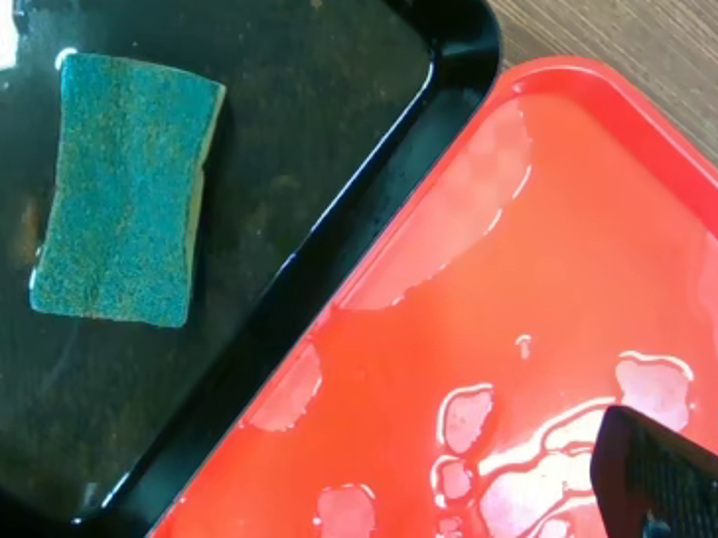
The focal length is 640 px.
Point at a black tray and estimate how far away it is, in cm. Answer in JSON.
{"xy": [87, 422], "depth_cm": 26.0}
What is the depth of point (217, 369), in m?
0.262
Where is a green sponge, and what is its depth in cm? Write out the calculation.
Pixel: (127, 184)
Endpoints: (107, 320), (146, 61)
Apparent span = sqrt((146 - 107)^2 + (320 - 61)^2) = 262 px
Physical span: about 9.2 cm
Depth = focal length * physical span / apparent span = 640 * 9.2 / 262 = 22.5 cm
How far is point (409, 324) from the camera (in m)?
0.278
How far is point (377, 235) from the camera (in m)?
0.242
